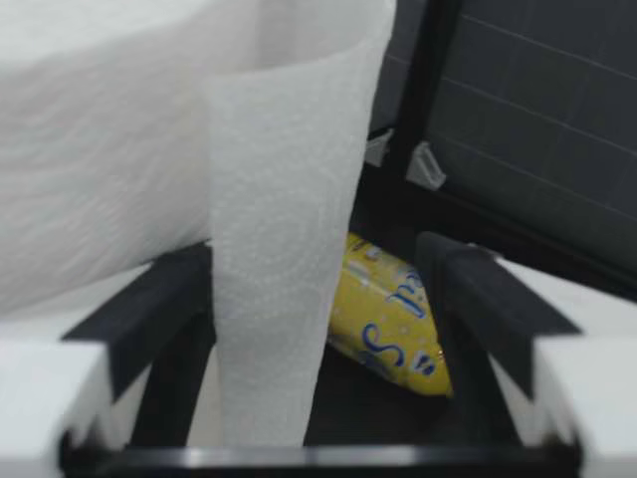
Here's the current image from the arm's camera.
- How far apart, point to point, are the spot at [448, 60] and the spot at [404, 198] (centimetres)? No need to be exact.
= 12
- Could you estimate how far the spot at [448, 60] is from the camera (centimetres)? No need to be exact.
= 51
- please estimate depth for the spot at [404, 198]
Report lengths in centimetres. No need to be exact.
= 55
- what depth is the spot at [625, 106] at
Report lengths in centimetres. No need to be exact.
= 45
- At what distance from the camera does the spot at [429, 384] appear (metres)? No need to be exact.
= 0.38
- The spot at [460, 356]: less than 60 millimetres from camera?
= no
